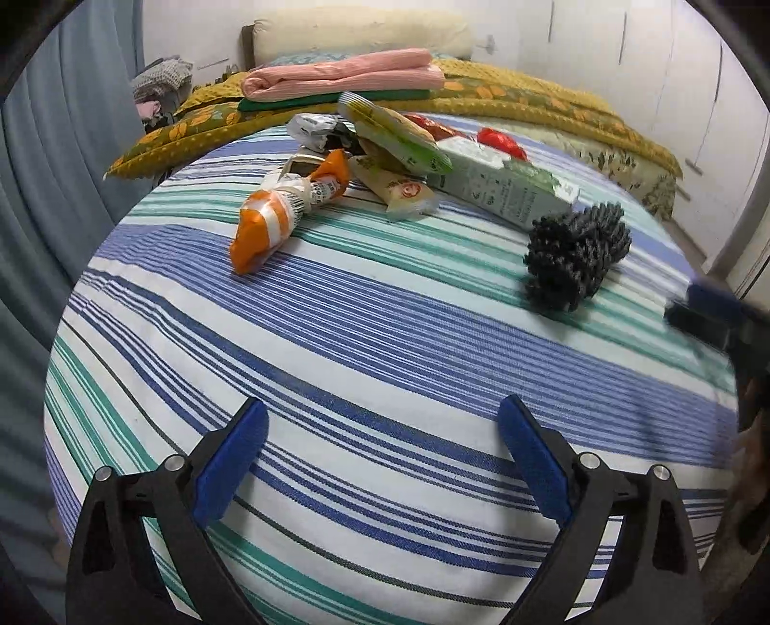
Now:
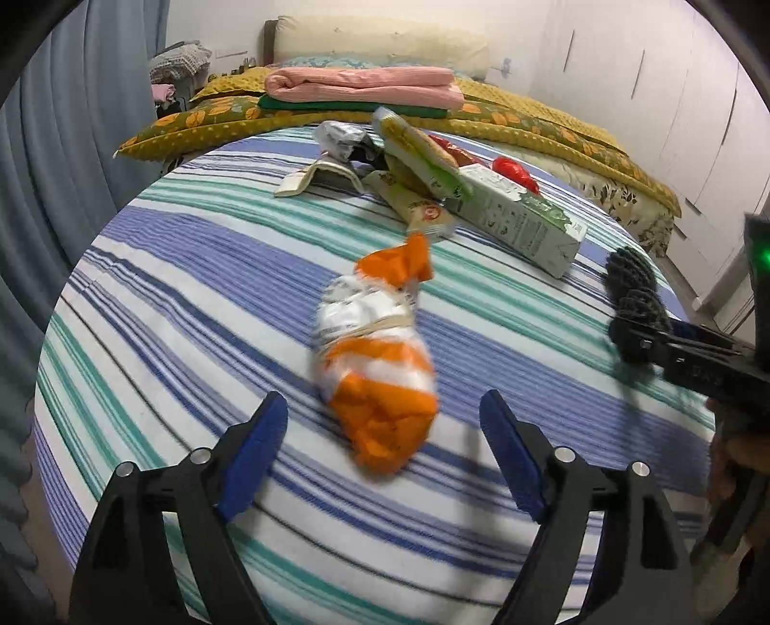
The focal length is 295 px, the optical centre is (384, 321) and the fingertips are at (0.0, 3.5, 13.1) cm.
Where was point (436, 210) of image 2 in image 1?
[415, 187]
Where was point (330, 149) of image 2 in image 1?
[306, 141]
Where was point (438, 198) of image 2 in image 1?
[418, 175]
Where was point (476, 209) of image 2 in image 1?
[459, 181]
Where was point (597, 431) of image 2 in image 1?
[604, 404]
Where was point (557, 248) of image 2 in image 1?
[547, 212]
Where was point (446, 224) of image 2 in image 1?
[427, 200]
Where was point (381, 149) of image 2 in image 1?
[355, 133]
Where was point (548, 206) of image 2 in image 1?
[534, 170]
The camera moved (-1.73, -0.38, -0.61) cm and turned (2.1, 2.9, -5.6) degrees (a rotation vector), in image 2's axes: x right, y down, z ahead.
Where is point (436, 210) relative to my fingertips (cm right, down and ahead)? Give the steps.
In image 1: (415, 187)
Lens distortion: small
With the camera's turn undone = (415, 187) rotated by (-2.1, -2.9, 5.6) degrees = (412, 203)
Disparity in x = 412 - 436 = -24 px
Pixels from centre = 412 - 384 = 28 px
Depth = (focal length × move right - pixels from centre × move ahead) / disparity = (295 × (-1.73) - 28 × (-0.61)) / (-24) = (-510.35 - (-17.08)) / (-24) = -493.27 / (-24) = 20.6 cm
Right of the camera ≈ 3.9 cm
Down from the camera ≈ -8.2 cm
From the fingertips = (right, down, depth) - fingertips = (3.9, -8.2, 20.6) - (0.0, 3.5, 13.1) = (3.9, -11.7, 7.5) cm
Would the fingertips close on that exact spot? no
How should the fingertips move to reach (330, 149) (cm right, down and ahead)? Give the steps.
In image 1: (306, 141)
Lens distortion: too large to triangulate
Estimated depth ≈ 22.3 cm
Right of the camera ≈ -4.7 cm
Down from the camera ≈ -15.1 cm
From the fingertips = (right, down, depth) - fingertips = (-4.7, -15.1, 22.3) - (0.0, 3.5, 13.1) = (-4.7, -18.6, 9.2) cm
Would the fingertips close on that exact spot? no
